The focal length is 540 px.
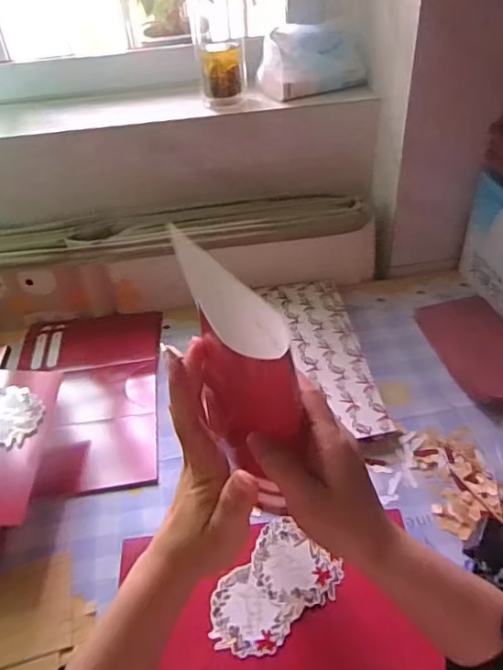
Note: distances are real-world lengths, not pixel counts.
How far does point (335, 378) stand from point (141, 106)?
1.608 ft

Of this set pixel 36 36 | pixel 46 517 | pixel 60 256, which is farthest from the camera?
pixel 36 36

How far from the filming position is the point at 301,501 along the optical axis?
32.9 cm

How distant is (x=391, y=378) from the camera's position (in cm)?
63.5

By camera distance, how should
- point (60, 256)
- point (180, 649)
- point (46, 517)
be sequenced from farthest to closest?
point (60, 256) > point (46, 517) > point (180, 649)

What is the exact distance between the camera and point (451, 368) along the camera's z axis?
0.66 meters

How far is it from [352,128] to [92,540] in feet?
2.47

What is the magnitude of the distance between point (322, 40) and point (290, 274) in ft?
1.05

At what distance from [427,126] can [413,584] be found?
0.52 metres

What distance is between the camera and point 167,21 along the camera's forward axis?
0.88 m

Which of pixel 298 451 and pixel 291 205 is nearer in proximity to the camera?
pixel 298 451

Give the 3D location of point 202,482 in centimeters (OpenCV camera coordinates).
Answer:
(-2.9, 8.7, 32.2)

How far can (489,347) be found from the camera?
657 mm

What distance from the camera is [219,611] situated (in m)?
0.46

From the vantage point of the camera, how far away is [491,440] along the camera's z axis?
1.847 feet

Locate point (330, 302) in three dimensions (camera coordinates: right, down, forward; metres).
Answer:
(0.106, -0.044, 0.723)

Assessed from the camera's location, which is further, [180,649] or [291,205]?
[291,205]

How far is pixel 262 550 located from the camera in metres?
0.49

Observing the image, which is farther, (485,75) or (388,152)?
(388,152)

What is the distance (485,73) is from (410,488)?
46.6cm

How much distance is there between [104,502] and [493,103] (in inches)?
24.72

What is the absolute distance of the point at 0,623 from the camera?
460mm

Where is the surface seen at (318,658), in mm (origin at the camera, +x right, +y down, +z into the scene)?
(51, 248, 424)
